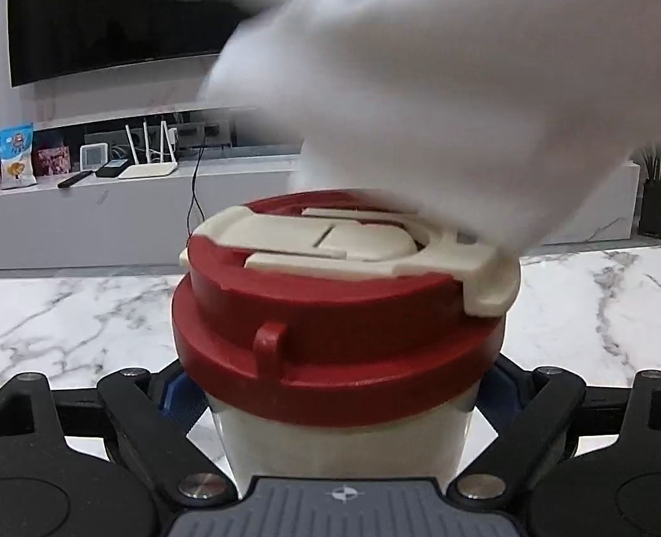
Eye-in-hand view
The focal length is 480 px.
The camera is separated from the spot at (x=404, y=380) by 8.9 cm.
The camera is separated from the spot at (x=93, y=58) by 149.5 cm.
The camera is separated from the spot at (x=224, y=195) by 153.2 cm.
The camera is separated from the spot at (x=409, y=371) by 9.0 cm.
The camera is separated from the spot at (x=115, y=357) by 37.7 cm.
